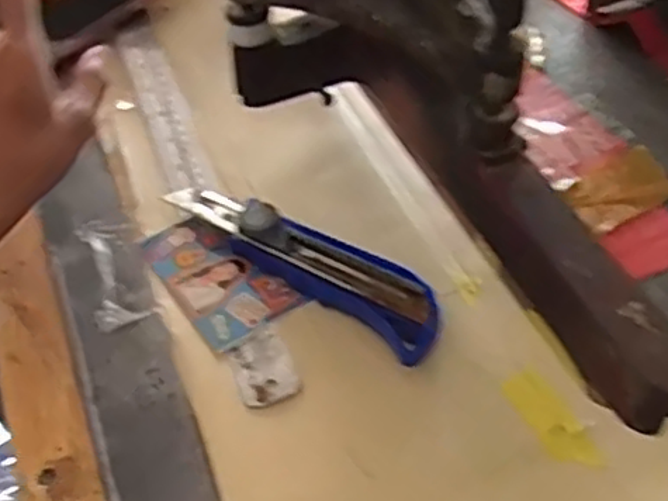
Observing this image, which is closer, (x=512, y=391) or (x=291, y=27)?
(x=512, y=391)

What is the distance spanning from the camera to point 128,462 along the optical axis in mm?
348

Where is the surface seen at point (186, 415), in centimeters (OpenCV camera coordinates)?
(-6.7, 7.4, 36.0)

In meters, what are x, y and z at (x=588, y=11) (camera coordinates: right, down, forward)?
(0.181, -0.170, 0.559)

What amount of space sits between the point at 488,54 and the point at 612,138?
20.3cm

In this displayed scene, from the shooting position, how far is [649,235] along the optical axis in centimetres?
41.9

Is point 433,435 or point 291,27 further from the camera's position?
point 291,27

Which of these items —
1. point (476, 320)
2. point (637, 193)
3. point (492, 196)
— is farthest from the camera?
point (637, 193)

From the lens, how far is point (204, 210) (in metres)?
0.43

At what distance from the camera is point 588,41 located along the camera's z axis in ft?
1.78

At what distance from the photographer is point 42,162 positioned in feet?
1.26

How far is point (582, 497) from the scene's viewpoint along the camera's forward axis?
1.060 feet

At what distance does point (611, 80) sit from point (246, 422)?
1.073 ft

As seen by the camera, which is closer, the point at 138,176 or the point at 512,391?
the point at 512,391

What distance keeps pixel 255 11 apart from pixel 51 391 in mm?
206

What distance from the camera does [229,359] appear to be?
380 mm

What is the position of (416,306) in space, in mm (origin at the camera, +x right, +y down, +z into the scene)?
(40, 26, 378)

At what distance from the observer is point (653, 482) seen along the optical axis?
327 millimetres

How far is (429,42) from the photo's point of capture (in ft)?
1.06

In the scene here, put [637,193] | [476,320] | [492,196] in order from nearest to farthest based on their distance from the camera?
1. [492,196]
2. [476,320]
3. [637,193]

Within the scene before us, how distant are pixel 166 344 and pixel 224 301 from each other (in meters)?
0.04

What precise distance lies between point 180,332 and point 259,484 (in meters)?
0.09

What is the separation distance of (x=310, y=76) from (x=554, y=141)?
15.7 centimetres
